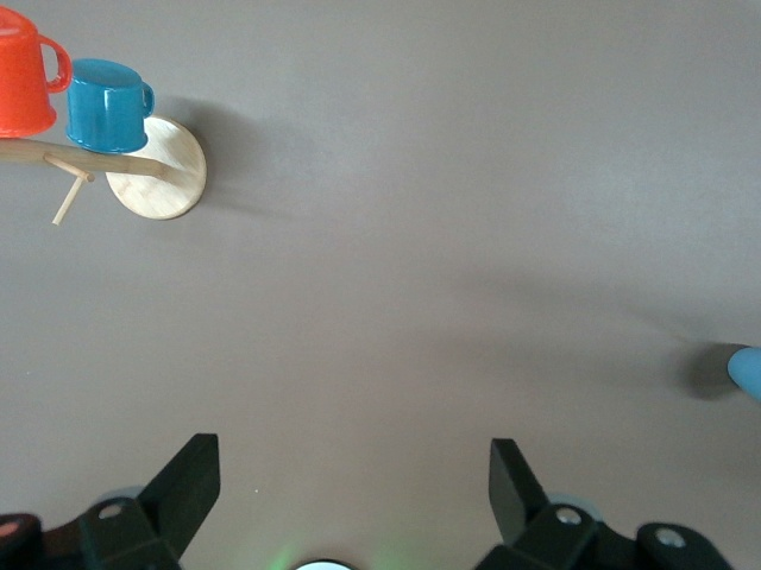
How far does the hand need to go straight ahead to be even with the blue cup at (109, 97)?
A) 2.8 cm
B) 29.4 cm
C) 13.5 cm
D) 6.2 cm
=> B
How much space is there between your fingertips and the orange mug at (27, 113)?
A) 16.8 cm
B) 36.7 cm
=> B
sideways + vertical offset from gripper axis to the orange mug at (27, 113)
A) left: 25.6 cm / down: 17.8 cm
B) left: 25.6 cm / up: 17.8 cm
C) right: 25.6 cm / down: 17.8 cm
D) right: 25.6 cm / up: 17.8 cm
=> B
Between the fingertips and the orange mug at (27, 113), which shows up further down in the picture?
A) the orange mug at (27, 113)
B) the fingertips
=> B
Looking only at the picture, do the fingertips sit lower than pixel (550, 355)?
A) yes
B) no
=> A
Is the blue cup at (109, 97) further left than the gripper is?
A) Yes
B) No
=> A
